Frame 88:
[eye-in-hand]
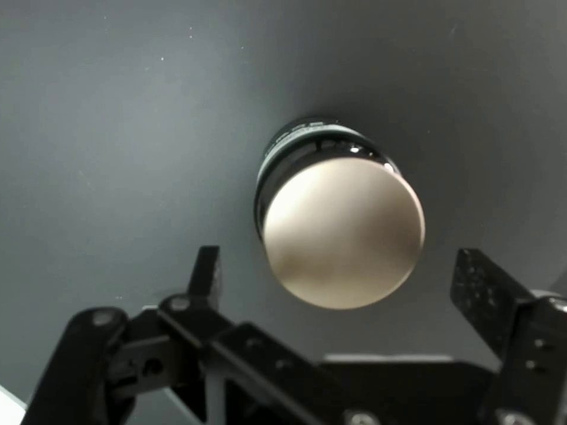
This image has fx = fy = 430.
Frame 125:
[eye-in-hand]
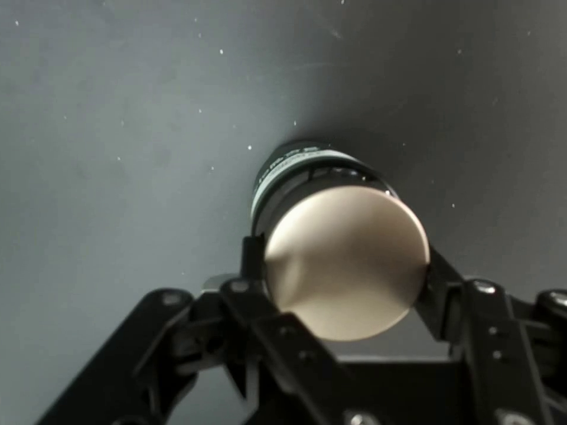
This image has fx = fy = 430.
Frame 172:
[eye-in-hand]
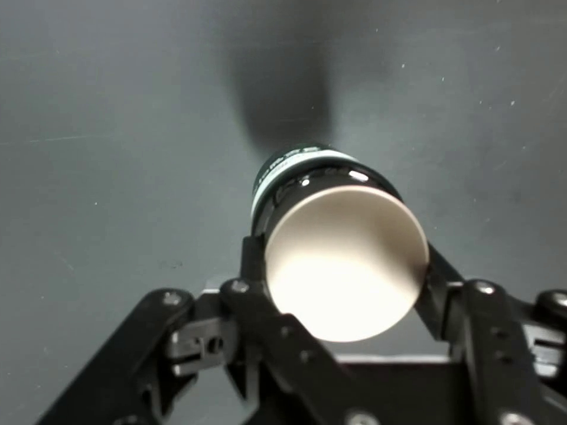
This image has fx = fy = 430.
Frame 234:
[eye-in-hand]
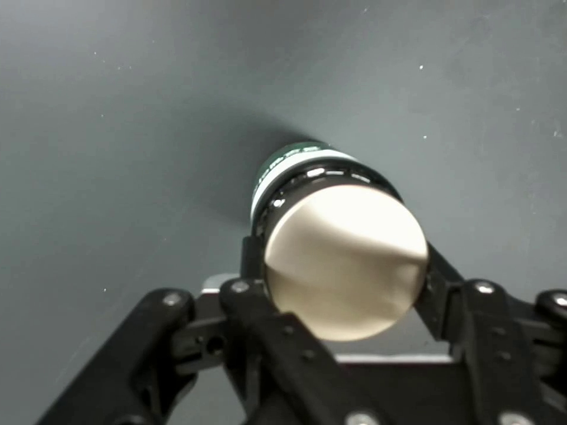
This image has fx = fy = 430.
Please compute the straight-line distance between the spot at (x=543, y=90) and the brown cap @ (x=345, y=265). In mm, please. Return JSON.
{"answer_mm": 185}
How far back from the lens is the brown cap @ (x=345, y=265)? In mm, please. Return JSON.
{"answer_mm": 149}
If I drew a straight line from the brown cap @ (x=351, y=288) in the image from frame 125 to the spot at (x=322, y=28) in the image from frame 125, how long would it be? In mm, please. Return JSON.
{"answer_mm": 159}
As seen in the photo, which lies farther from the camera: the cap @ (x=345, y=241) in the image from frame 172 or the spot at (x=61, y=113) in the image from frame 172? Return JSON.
{"answer": "spot at (x=61, y=113) in the image from frame 172"}
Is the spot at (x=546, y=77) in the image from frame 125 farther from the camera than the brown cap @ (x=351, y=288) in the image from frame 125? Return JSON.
{"answer": true}
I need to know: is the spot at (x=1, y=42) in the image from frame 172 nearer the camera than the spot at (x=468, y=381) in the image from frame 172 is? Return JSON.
{"answer": false}
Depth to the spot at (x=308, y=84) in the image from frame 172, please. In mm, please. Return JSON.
{"answer_mm": 302}
